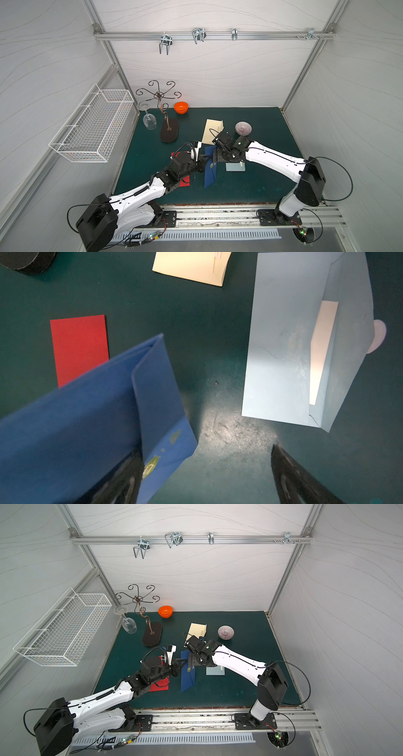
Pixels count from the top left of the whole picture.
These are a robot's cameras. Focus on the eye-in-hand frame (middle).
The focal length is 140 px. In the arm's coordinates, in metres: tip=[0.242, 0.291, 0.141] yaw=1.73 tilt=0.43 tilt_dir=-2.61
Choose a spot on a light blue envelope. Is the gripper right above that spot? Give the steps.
Light blue envelope: at (283, 350)
Where the gripper would land: (218, 404)
Error right in the image ≈ 0.090 m
Error up in the image ≈ 0.078 m
Image right, in the arm's axes = (cos(yaw), sin(yaw)) = (cos(1.73), sin(1.73)) = (-0.159, 0.987)
Image up, in the arm's axes = (-sin(yaw), cos(yaw)) = (-0.987, -0.159)
Move = error right × image right + error up × image up = 0.090 × (-0.159, 0.987) + 0.078 × (-0.987, -0.159) = (-0.091, 0.076) m
Goal = tip + move = (0.242, 0.291) + (-0.091, 0.076) = (0.151, 0.367) m
Length of the move = √((-0.091)² + 0.076²) = 0.119 m
Lined up (within 0.02 m)? 0.119 ≥ 0.02, so no
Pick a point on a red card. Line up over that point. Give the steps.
Red card: at (78, 346)
Where the gripper would land: (218, 404)
Error right in the image ≈ -0.249 m
Error up in the image ≈ 0.089 m
Image right, in the arm's axes = (cos(yaw), sin(yaw)) = (cos(1.73), sin(1.73)) = (-0.159, 0.987)
Image up, in the arm's axes = (-sin(yaw), cos(yaw)) = (-0.987, -0.159)
Move = error right × image right + error up × image up = -0.249 × (-0.159, 0.987) + 0.089 × (-0.987, -0.159) = (-0.048, -0.260) m
Goal = tip + move = (0.242, 0.291) + (-0.048, -0.260) = (0.194, 0.031) m
Length of the move = √((-0.048)² + (-0.260)²) = 0.264 m
Lined up already (within 0.02 m)? 0.264 ≥ 0.02, so no
